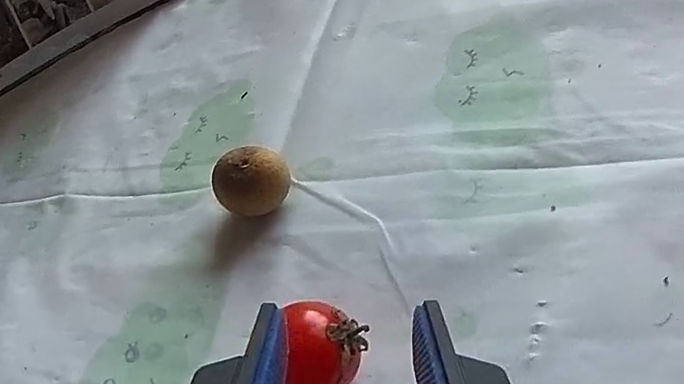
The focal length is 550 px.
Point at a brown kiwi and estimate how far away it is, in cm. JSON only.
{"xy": [253, 179], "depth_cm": 18.3}
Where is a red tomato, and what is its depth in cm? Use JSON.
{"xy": [320, 349], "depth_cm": 13.3}
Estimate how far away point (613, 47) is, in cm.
19.1
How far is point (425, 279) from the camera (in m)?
0.156
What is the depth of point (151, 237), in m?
0.209
